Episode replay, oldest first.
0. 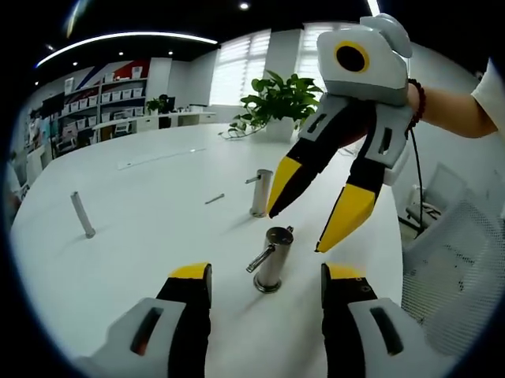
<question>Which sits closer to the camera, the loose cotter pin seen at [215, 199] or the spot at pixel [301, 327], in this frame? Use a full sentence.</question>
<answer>Checking the loose cotter pin seen at [215, 199] against the spot at pixel [301, 327], the one with less depth is the spot at pixel [301, 327].</answer>
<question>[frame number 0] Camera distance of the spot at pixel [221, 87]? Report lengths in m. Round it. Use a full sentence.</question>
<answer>The spot at pixel [221, 87] appears at a camera distance of 3.4 metres.</answer>
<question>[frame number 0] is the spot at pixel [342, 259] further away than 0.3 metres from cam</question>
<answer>No.</answer>
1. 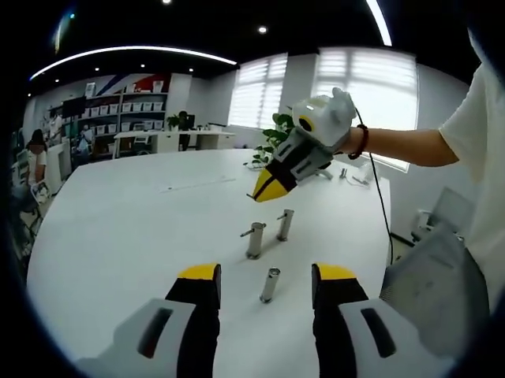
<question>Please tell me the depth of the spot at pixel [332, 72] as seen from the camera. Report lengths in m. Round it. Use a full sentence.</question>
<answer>Along the camera's viewing axis, the spot at pixel [332, 72] is 2.1 metres out.</answer>
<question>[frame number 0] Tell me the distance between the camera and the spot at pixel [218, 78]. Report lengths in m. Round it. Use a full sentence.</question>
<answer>The camera is separated from the spot at pixel [218, 78] by 3.3 metres.</answer>
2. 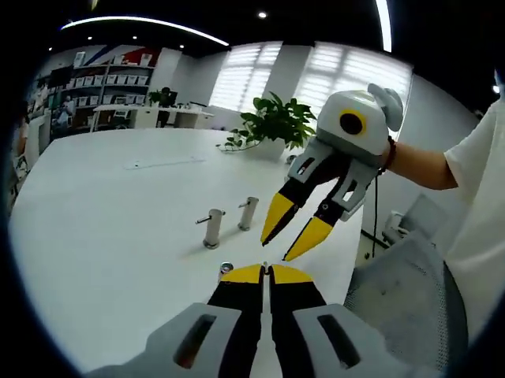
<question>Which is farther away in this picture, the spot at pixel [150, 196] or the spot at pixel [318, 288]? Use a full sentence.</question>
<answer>Comparing the spot at pixel [318, 288] and the spot at pixel [150, 196], the more distant object is the spot at pixel [150, 196].</answer>
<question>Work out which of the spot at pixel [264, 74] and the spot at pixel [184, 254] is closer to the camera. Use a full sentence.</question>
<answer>Between the spot at pixel [264, 74] and the spot at pixel [184, 254], the one more in the foreground is the spot at pixel [184, 254].</answer>
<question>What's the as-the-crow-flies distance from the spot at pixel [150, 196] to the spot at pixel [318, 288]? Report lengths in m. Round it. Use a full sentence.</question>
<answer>The distance of the spot at pixel [150, 196] from the spot at pixel [318, 288] is about 0.4 metres.</answer>
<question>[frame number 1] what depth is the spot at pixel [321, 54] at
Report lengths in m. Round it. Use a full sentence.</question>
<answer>From the look of it, the spot at pixel [321, 54] is 2.1 metres from the camera.</answer>
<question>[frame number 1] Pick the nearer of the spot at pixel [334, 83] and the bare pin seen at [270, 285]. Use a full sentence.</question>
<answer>From the camera's viewpoint, the closer of the spot at pixel [334, 83] and the bare pin seen at [270, 285] is the bare pin seen at [270, 285].</answer>
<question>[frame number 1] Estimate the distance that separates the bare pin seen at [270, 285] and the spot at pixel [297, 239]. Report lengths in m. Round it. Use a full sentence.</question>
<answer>The distance of the bare pin seen at [270, 285] from the spot at pixel [297, 239] is about 0.2 metres.</answer>
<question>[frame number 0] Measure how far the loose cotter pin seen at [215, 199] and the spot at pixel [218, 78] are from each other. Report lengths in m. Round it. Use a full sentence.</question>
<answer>Going straight from the loose cotter pin seen at [215, 199] to the spot at pixel [218, 78] covers 4.3 metres.</answer>
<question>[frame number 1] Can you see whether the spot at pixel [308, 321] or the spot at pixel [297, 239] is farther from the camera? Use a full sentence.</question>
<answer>Of the spot at pixel [308, 321] and the spot at pixel [297, 239], the more distant from the viewpoint is the spot at pixel [297, 239].</answer>
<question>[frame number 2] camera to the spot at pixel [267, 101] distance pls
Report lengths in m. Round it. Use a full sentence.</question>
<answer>The camera sees the spot at pixel [267, 101] at a depth of 0.8 metres.</answer>
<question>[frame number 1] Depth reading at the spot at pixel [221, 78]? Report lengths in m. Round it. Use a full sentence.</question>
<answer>Along the camera's viewing axis, the spot at pixel [221, 78] is 4.1 metres out.</answer>
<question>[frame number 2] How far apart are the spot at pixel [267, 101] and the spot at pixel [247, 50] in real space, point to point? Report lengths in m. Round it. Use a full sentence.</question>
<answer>The estimated distance from the spot at pixel [247, 50] to the spot at pixel [267, 101] is 3.6 metres.</answer>
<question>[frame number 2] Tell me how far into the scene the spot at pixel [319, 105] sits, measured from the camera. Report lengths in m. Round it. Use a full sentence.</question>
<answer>Looking through the camera, the spot at pixel [319, 105] is about 2.2 metres away.</answer>
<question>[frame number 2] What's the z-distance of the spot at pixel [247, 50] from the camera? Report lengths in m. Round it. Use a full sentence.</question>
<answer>The distance from the camera to the spot at pixel [247, 50] is 2.9 metres.</answer>
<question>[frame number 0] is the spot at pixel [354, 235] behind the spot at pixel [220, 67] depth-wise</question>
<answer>No.</answer>
